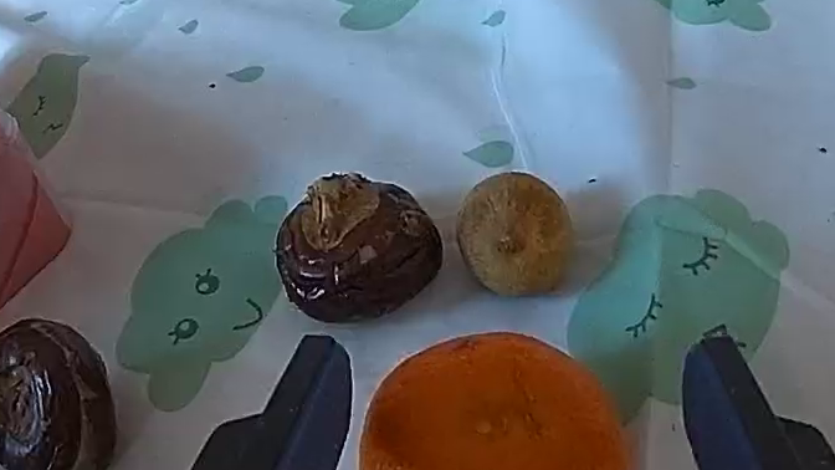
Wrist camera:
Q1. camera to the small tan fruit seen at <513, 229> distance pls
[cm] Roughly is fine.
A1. 17cm

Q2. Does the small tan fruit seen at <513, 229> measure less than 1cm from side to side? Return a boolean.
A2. false

